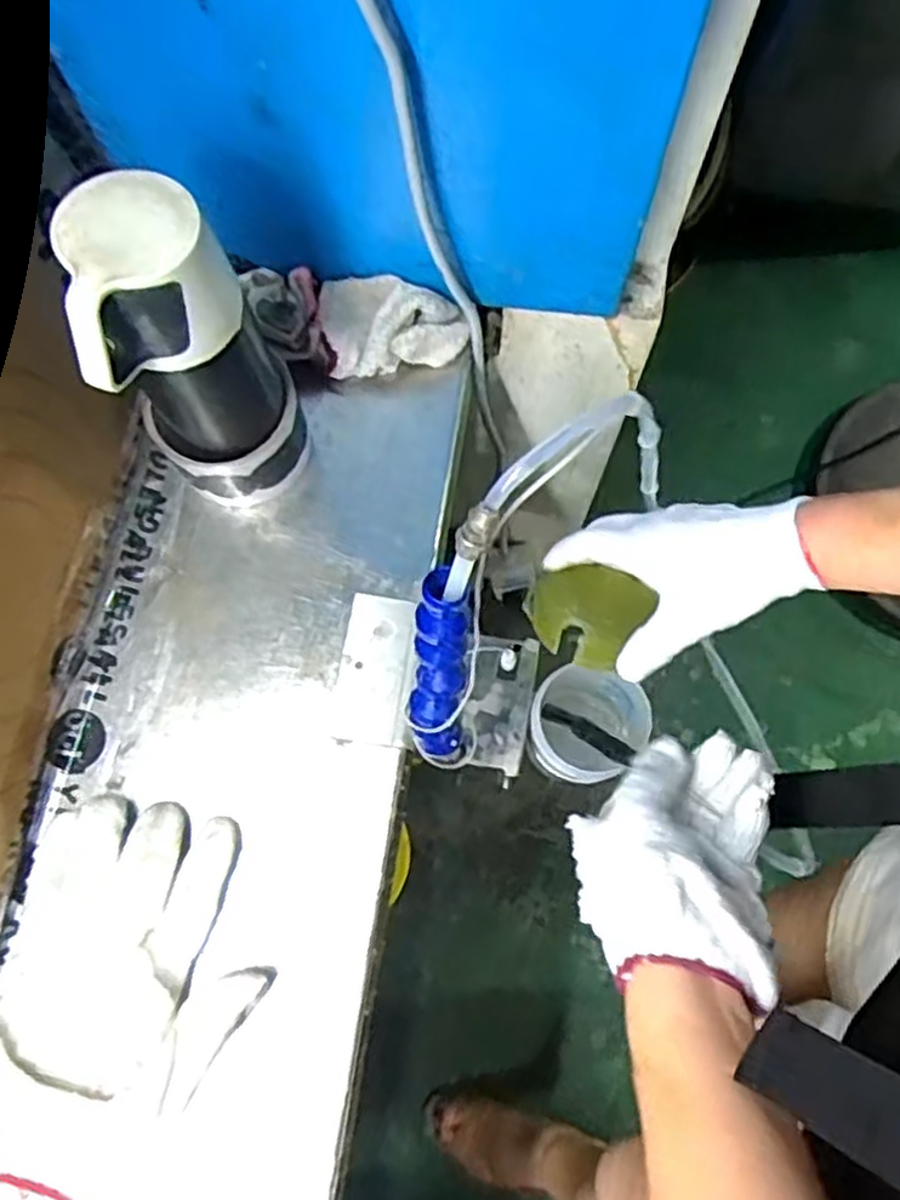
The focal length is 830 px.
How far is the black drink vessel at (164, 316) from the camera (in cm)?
41.2
